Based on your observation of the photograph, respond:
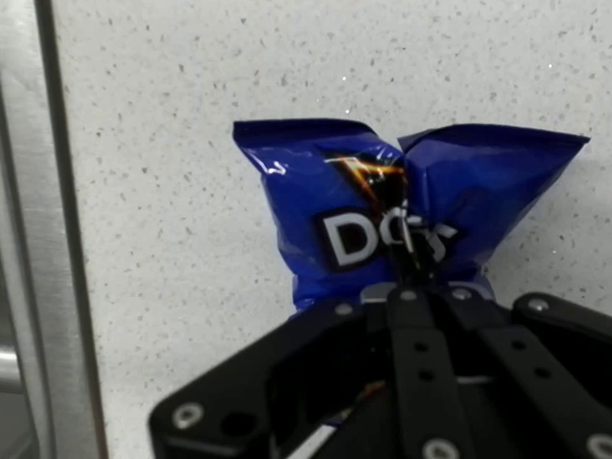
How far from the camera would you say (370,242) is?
0.498ft

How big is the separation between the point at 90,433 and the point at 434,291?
265mm

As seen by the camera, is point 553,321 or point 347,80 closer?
point 553,321

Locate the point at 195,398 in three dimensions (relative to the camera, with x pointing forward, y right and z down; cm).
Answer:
(9.0, -2.1, 3.2)

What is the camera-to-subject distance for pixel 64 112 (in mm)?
231

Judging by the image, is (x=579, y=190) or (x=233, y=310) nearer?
(x=579, y=190)

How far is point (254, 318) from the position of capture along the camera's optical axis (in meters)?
0.26

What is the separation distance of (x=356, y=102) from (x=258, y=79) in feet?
0.15

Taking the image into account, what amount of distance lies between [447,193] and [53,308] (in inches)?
9.13

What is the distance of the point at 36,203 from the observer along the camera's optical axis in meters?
0.25

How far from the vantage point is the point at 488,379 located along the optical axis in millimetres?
95

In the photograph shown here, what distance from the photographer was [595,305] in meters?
0.24

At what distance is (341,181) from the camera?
14.8 cm

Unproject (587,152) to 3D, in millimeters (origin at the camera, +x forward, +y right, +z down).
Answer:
(211, 131, -36)

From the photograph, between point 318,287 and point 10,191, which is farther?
point 10,191

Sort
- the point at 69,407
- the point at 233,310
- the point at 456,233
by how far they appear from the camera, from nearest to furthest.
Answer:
the point at 456,233
the point at 233,310
the point at 69,407

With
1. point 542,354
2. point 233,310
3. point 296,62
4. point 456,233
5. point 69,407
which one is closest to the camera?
point 542,354

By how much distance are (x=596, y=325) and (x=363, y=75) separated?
0.14 meters

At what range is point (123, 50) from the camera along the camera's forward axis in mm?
217

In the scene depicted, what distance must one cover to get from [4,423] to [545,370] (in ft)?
1.48

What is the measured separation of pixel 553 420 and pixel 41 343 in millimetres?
287

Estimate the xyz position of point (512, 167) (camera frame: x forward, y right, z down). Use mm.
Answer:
(140, 63, -19)

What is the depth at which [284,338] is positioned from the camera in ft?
0.36
